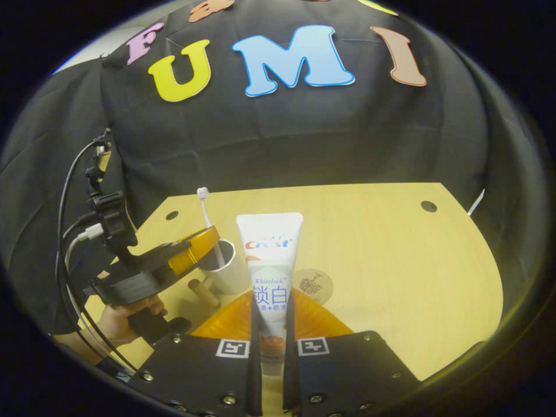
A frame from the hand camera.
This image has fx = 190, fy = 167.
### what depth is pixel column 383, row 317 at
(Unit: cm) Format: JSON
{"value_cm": 20.7}

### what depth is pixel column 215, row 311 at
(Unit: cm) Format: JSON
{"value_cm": 26.1}

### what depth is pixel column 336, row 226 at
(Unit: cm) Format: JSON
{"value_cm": 40.7}

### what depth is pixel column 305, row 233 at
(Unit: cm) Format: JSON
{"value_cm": 40.5}

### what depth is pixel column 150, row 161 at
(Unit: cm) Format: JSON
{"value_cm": 71.5}

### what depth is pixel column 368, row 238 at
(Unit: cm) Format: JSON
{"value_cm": 35.7}

